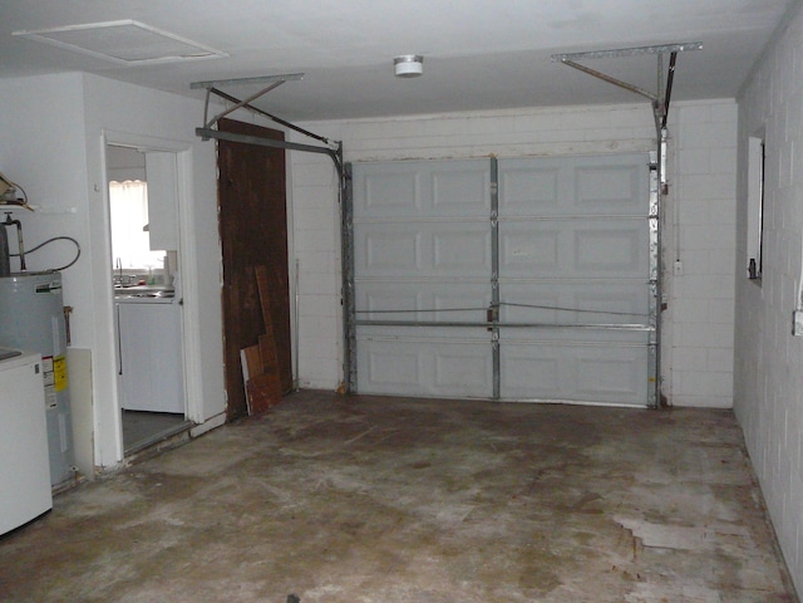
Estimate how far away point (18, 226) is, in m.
4.719
